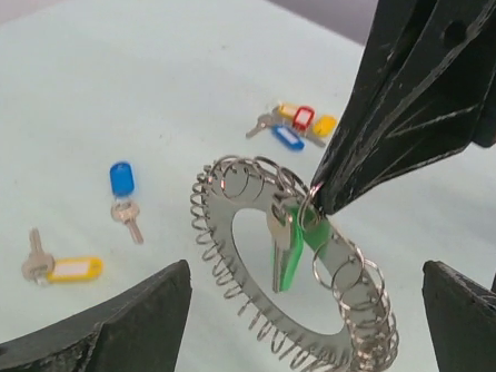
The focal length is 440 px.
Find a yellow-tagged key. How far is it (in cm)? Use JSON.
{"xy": [69, 270], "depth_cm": 37.8}
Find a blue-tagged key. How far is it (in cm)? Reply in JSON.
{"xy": [285, 134], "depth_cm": 54.0}
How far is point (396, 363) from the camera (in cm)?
39.4
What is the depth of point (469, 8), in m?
0.148
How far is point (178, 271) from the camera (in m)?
0.138
